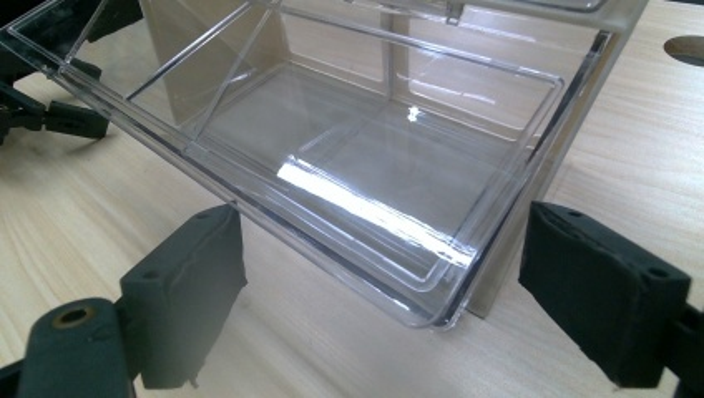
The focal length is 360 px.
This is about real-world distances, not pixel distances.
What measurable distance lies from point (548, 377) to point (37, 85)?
509 millimetres

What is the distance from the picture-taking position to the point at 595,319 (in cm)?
7.4

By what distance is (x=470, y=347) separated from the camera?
0.555 feet

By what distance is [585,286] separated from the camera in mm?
76

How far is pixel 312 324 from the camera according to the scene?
18.5 centimetres

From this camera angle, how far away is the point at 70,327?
2.28 inches

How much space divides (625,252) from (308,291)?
15.4cm

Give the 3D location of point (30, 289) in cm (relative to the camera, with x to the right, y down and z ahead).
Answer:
(-19.5, 5.5, 21.8)

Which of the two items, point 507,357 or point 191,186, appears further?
point 191,186

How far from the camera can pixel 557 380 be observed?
157 mm

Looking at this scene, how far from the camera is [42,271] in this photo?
22.6 centimetres

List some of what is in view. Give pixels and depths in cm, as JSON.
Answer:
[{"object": "white side wall", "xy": [581, 106], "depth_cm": 10.9}]

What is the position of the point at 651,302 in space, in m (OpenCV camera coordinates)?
(0.053, 0.018, 0.063)

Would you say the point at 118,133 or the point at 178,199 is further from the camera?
the point at 118,133

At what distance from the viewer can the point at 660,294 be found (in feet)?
0.206

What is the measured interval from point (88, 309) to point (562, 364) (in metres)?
0.180

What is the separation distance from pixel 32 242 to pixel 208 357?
165 mm

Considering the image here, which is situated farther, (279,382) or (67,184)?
(67,184)
